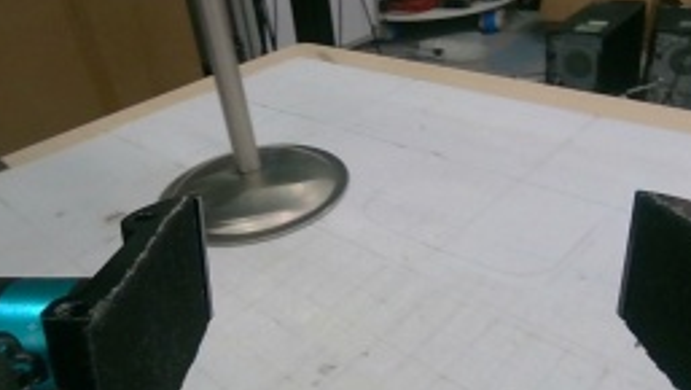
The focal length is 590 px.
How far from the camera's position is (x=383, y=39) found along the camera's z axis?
10.029ft

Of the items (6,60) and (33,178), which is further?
(6,60)

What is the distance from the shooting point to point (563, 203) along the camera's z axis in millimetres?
388

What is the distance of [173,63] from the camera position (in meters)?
1.906

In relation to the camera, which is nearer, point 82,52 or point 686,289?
point 686,289

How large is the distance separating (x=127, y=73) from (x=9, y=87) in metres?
0.335

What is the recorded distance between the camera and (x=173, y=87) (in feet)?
6.357

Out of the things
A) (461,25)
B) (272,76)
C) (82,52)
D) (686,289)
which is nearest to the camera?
(686,289)

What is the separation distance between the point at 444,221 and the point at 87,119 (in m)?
1.606

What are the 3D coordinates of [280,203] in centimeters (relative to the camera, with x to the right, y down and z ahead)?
(-4.6, 0.6, 41.8)

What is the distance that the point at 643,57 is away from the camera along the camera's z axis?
185.9 cm

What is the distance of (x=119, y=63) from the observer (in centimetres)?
176.8

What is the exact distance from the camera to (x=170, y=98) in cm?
72.6

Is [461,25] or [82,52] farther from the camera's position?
[461,25]

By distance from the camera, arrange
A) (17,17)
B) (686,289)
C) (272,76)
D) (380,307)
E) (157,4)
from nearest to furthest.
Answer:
(686,289)
(380,307)
(272,76)
(17,17)
(157,4)

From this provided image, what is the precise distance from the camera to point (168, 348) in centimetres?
8.3

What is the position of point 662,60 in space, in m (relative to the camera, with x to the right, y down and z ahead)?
(0.920, -0.390, 1.678)

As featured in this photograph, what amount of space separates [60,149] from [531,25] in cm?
281.8

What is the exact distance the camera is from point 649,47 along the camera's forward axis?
5.917 feet

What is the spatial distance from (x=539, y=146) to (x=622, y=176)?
73 millimetres

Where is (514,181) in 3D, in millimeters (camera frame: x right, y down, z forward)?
(122, -10, 420)

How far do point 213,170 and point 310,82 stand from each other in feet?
0.735

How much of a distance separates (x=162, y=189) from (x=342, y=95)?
221 millimetres
